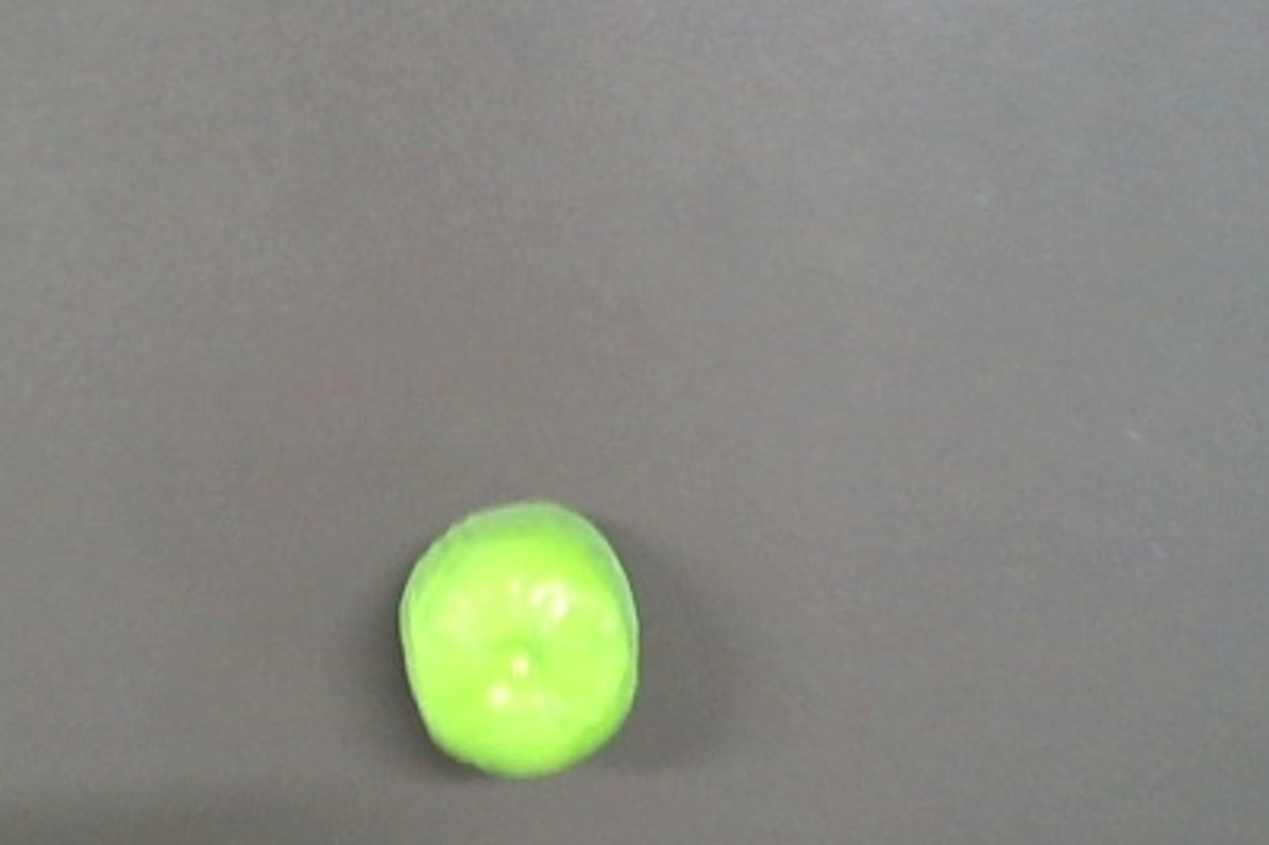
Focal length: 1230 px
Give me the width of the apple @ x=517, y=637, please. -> 6.6 cm
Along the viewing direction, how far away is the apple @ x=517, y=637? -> 32.6 cm
